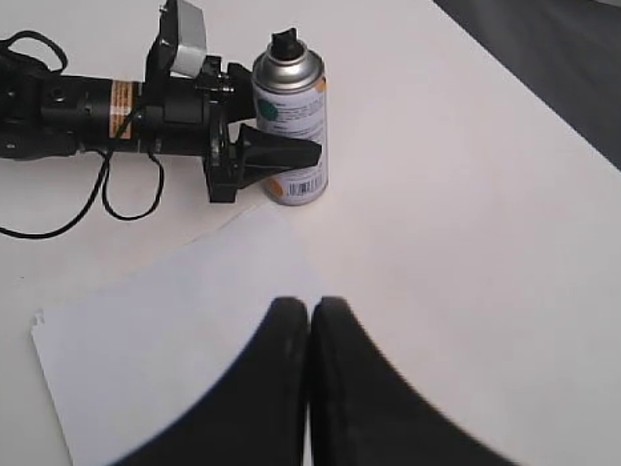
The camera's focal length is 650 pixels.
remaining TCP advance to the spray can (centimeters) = 37.9
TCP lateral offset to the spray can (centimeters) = left by 0.4
